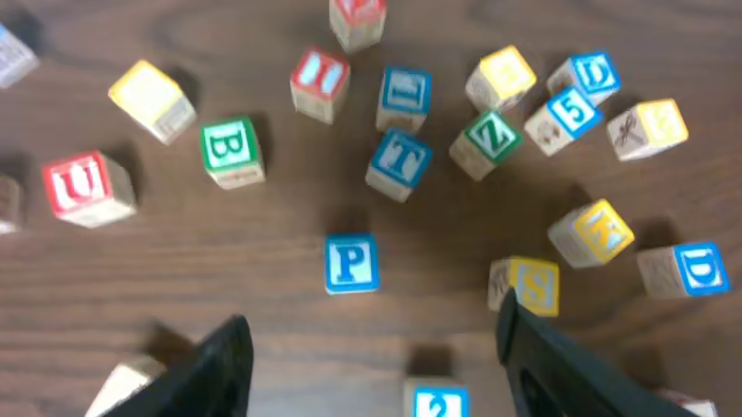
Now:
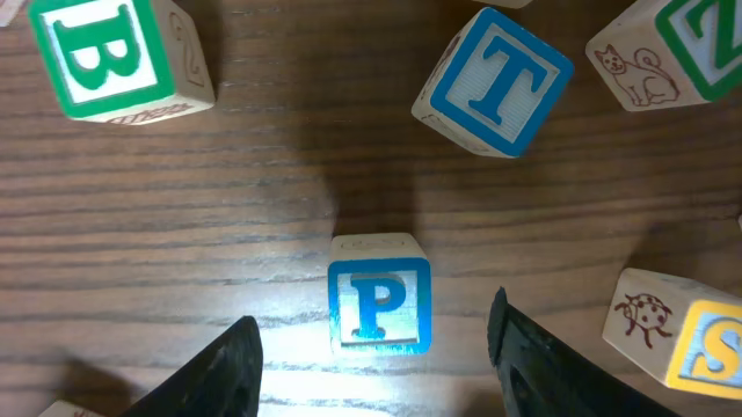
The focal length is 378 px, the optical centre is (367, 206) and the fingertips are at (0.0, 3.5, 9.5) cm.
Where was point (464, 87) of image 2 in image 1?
[385, 159]
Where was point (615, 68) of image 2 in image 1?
[461, 160]
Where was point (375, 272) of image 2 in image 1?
[348, 245]
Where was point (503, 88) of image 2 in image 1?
[403, 159]
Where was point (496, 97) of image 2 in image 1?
[400, 163]
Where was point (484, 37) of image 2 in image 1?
[392, 139]
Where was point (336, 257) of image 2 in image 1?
[328, 240]
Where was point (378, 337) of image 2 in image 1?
[351, 281]
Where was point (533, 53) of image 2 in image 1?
[414, 146]
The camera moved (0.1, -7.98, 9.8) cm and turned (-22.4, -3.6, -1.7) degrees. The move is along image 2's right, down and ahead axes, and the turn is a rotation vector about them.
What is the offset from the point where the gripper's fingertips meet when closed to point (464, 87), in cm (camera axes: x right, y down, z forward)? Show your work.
Same point in image 1: (385, 159)
Lens distortion: small
Without the rotation = (385, 159) rotated by (22.4, 3.6, 1.7) degrees = (417, -7)
Shift in y = -7 − 87 = -94 px
Pixels from centre = -7 − 206 = -213 px
Depth = (focal length × move down − pixels from centre × move ahead) / shift = (378 × (-7.98) − (-213) × 9.8) / (-94) = (-3016.44 − (-2087.4)) / (-94) = -929.04 / (-94) = 9.9 cm
Right of the camera = (x − centre x) × depth / focal length = (464 − 367) × 9.9 / 378 = 2.5 cm
Down from the camera = (y − centre y) × depth / focal length = (87 − 206) × 9.9 / 378 = -3.1 cm
From the fingertips = (right, down, depth) − fingertips = (2.5, -3.1, 9.9) − (0.0, 3.5, 9.5) = (2.5, -6.6, 0.4) cm
Would closing now pinch that exact spot? no
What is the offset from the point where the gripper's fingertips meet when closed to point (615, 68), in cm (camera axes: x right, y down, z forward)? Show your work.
Same point in image 1: (461, 160)
Lens distortion: small
Without the rotation = (461, 160) rotated by (22.4, 3.6, 1.7) degrees = (506, -5)
Shift in x = 506 − 615 = -109 px
Pixels from centre = 506 − 367 = 139 px
Depth = (focal length × move right − pixels from centre × move ahead) / shift = (378 × 0.1 − 139 × 9.8) / (-109) = (37.8 − 1362.2) / (-109) = -1324.4 / (-109) = 12.2 cm
Right of the camera = (x − centre x) × depth / focal length = (615 − 367) × 12.2 / 378 = 8.0 cm
Down from the camera = (y − centre y) × depth / focal length = (68 − 206) × 12.2 / 378 = -4.5 cm
From the fingertips = (right, down, depth) − fingertips = (8.0, -4.5, 12.2) − (0.0, 3.5, 9.5) = (8.0, -8.0, 2.7) cm
Would closing now pinch that exact spot? no
